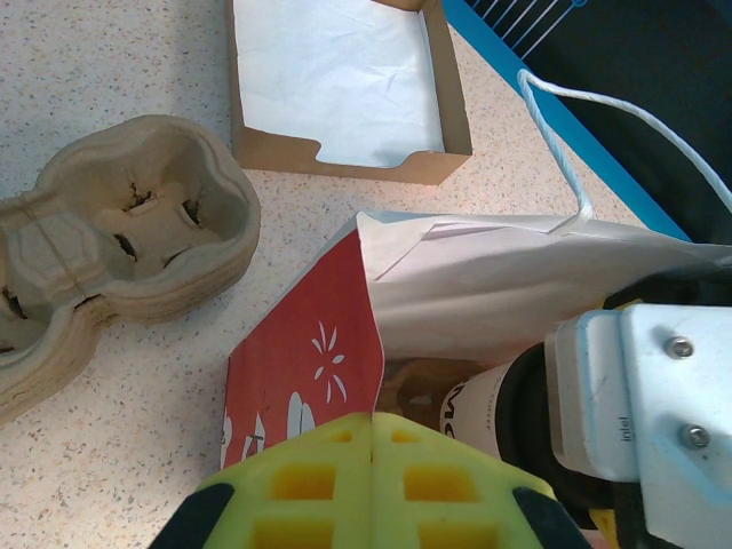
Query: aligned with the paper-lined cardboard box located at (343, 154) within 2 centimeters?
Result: no
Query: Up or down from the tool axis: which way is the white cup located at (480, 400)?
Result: down
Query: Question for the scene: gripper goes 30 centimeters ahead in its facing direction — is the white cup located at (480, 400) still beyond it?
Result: no
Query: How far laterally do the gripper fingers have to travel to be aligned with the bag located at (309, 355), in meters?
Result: 0.019 meters to the left
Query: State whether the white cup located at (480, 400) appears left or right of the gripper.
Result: right
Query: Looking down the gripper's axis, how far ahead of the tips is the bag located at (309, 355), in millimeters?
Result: approx. 40 millimeters
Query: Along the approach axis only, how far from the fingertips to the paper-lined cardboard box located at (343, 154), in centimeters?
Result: approx. 33.7 centimeters
